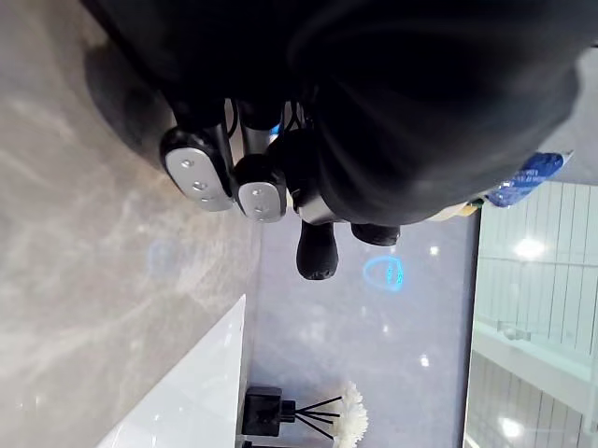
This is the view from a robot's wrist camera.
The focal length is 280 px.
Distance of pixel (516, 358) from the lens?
Approximately 38.1 centimetres.
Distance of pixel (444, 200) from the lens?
Approximately 6.7 centimetres.
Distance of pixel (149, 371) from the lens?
Approximately 10.1 centimetres.
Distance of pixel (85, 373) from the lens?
Approximately 7.0 centimetres.
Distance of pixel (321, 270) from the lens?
Approximately 12.0 centimetres.
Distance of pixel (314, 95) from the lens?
Approximately 6.4 centimetres.
